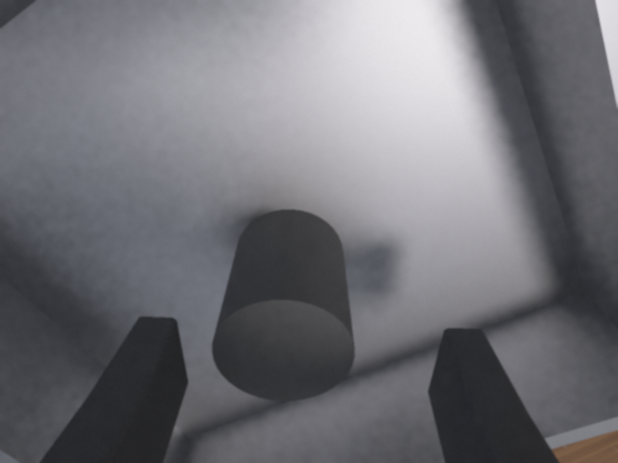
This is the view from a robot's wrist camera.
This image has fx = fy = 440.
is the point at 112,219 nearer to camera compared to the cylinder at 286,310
no

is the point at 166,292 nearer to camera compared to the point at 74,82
no

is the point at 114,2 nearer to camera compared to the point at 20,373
yes

